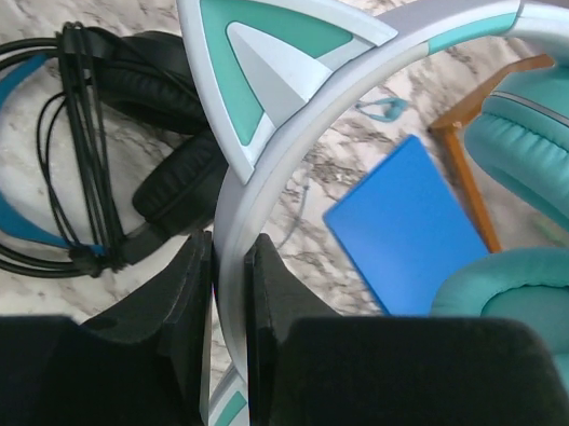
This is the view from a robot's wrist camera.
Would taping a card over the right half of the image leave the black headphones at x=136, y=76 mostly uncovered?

Yes

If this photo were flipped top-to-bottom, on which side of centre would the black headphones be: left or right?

Left

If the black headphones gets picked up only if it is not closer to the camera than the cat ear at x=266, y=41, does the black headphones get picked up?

Yes

